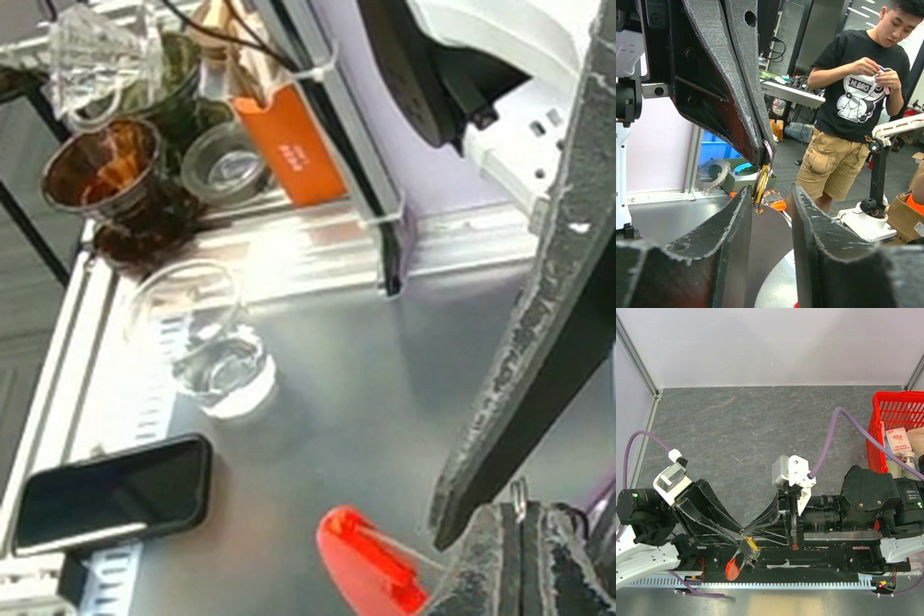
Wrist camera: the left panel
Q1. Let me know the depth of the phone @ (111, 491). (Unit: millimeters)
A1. About 809 millimeters.

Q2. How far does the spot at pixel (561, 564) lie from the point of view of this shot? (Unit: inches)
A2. About 4.5 inches.

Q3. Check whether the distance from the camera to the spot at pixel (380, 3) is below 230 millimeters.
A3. No.

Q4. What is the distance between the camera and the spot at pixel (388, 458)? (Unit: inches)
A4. About 29.4 inches.

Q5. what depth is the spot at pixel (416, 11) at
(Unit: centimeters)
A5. About 50.7 centimeters.

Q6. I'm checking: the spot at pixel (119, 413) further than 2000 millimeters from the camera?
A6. No.

